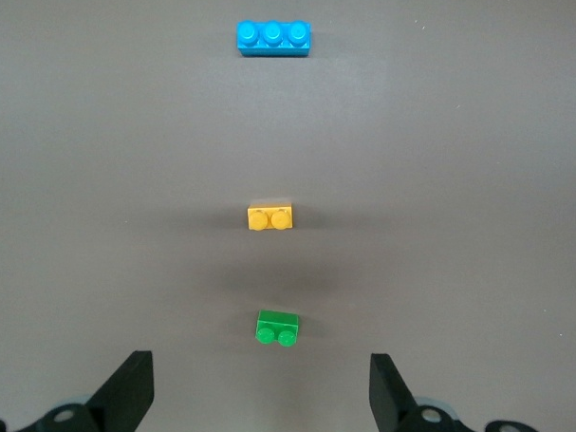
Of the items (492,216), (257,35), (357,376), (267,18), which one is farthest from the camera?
(357,376)

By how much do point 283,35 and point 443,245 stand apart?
382mm

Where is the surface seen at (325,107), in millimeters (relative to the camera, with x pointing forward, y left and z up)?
(526, -54, 154)

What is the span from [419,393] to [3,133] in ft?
2.531

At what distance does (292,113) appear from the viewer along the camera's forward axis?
0.527 m

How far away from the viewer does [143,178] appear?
54.4cm

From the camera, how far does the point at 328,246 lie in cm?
56.7

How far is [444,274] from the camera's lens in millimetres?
578

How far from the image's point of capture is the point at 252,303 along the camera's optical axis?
23.05 inches

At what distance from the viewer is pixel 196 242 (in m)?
0.565

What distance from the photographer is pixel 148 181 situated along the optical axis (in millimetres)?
545

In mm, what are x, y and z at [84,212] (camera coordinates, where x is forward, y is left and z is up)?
(554, 308, 6)

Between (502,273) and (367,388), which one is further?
(367,388)

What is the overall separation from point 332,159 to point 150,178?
0.271m

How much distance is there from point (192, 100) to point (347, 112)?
0.222m

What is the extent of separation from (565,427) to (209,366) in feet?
2.061

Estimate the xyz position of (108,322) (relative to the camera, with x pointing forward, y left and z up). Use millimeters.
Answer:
(590, 292, -173)

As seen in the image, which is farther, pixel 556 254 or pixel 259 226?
pixel 556 254

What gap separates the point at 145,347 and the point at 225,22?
0.514 metres

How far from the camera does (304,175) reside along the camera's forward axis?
54.5 centimetres

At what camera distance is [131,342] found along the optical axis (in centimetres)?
59.8

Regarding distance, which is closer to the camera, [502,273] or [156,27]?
[156,27]

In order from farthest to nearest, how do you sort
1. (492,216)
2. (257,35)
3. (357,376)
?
1. (357,376)
2. (492,216)
3. (257,35)
